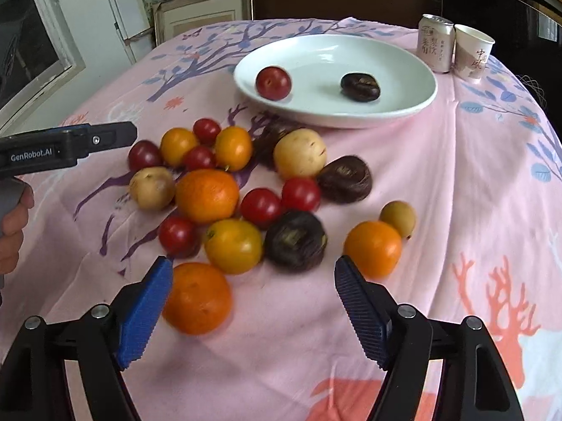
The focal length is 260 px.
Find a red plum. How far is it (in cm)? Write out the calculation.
Location: (273, 82)
Opposite edges: (255, 80), (291, 87)
Size in pixels = sqrt((291 - 255)^2 + (87 - 80)^2) = 37 px
Real size ≈ 4.0 cm
Depth = focal length * real size / size in pixels = 260 * 4.0 / 37 = 28.1 cm
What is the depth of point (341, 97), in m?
0.277
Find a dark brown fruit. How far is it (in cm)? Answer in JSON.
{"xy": [359, 87], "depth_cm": 25.5}
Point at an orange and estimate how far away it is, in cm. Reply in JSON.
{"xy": [198, 297], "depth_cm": 13.0}
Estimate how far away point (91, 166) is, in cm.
28.9
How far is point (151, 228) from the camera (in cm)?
20.9
